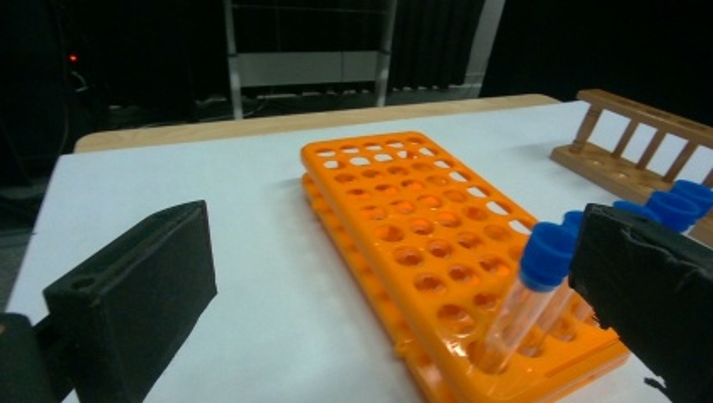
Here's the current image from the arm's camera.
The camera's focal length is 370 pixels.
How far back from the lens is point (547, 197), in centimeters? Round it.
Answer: 37 centimeters
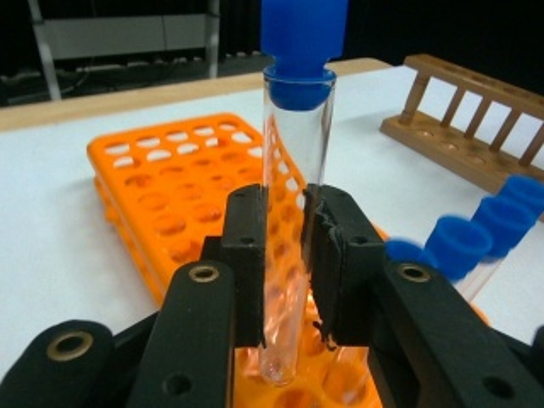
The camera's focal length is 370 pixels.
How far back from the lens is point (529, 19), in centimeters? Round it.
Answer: 93 centimeters
